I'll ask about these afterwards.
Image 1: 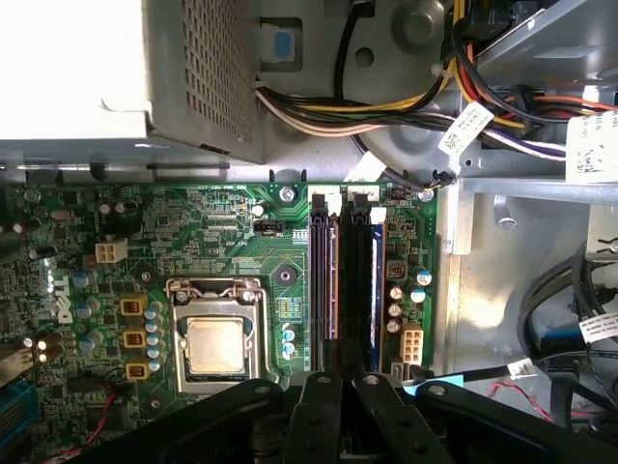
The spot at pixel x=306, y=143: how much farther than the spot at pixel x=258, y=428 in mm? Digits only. 103
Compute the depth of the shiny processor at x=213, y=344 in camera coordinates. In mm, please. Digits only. 207
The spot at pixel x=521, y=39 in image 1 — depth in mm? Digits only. 124
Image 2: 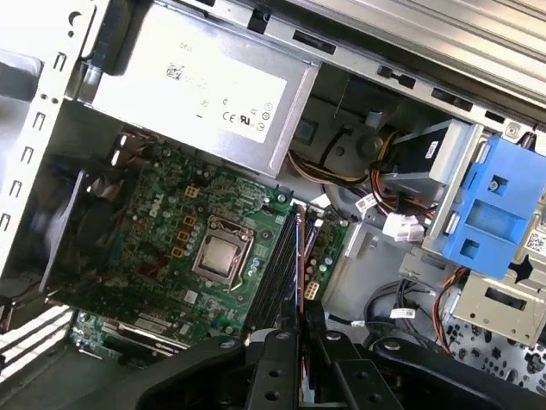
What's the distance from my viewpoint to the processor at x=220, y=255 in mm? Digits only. 366
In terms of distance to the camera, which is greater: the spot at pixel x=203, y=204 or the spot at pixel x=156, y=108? spot at pixel x=203, y=204
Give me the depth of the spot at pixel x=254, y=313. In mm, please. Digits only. 371
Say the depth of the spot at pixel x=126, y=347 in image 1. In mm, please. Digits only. 204
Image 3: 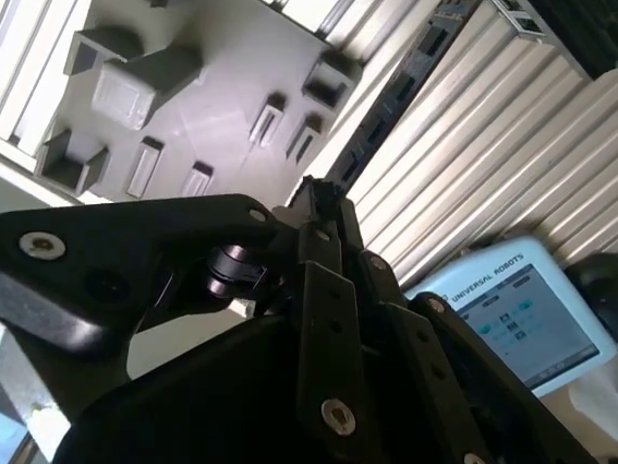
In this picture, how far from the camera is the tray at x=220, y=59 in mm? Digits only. 342
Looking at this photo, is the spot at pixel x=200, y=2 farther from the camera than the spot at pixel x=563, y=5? yes
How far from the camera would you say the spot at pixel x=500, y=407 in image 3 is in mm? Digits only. 91
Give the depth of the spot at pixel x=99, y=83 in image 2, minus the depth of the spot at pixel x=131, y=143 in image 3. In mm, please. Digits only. -153
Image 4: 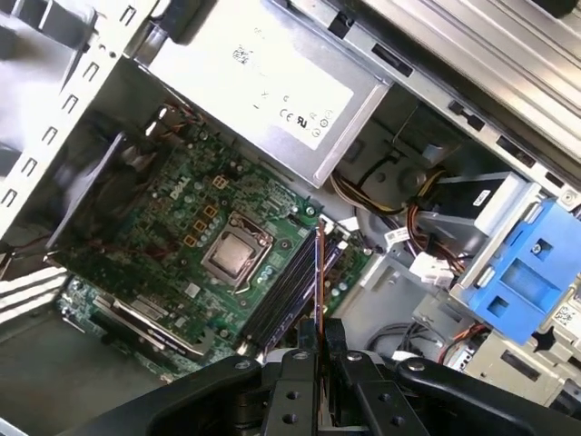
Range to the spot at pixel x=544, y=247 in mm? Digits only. 219
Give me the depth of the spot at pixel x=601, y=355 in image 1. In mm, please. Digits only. 196
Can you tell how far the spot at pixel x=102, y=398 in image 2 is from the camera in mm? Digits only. 78
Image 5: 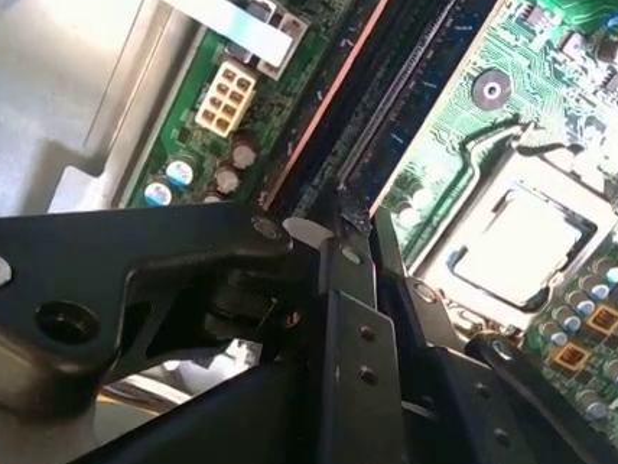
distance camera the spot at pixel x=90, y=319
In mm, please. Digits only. 72
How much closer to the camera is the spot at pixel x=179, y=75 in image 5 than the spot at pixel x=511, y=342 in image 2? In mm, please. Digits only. 120
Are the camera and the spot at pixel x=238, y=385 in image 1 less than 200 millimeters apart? yes
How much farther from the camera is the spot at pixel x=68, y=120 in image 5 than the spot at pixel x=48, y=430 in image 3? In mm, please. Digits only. 128
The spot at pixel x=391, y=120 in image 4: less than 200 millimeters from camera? no
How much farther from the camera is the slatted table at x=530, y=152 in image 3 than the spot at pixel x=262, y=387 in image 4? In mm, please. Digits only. 284
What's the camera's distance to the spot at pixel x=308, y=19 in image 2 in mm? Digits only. 203
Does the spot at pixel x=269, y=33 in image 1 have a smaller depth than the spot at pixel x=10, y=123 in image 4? yes
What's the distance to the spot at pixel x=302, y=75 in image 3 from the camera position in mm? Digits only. 351
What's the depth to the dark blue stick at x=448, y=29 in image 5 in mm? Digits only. 153
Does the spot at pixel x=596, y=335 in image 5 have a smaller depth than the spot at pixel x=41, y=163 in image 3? yes
